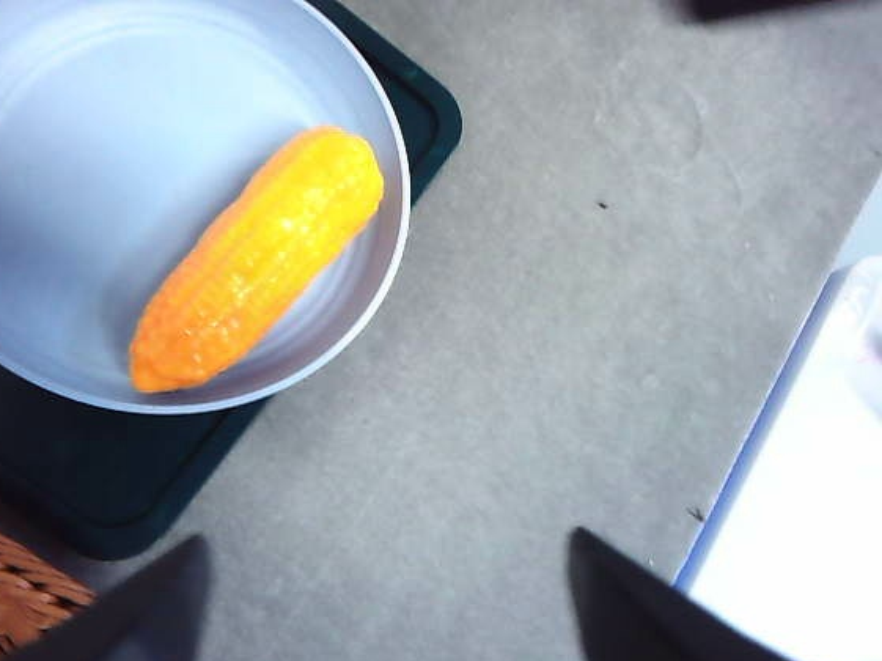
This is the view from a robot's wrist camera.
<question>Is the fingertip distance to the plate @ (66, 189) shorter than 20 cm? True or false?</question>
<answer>False</answer>
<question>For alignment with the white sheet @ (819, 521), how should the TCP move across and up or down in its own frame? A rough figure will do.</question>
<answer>Right 22 cm, down 13 cm</answer>
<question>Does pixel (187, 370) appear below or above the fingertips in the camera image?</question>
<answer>Above</answer>
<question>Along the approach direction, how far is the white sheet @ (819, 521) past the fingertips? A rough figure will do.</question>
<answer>About 21 cm</answer>
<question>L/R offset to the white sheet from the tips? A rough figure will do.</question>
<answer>Right 22 cm</answer>
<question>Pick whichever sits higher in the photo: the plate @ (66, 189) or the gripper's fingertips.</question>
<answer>The plate @ (66, 189)</answer>
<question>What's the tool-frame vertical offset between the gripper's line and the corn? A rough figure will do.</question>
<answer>Up 2 cm</answer>
